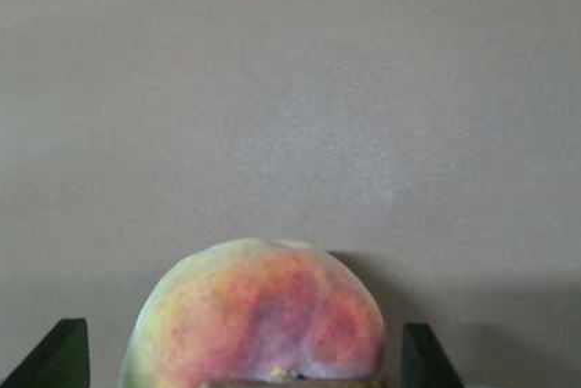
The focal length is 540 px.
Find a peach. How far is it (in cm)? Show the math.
Location: (255, 352)
Opposite edges: (126, 354), (381, 354)
Size in pixels = 381 - 126 = 255 px
Physical size: about 6.7 cm
Distance from the camera = focal length * physical size / size in pixels = 540 * 6.7 / 255 = 14.2 cm
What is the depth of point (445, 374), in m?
0.119
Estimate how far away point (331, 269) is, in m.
0.150
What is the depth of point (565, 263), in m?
0.165
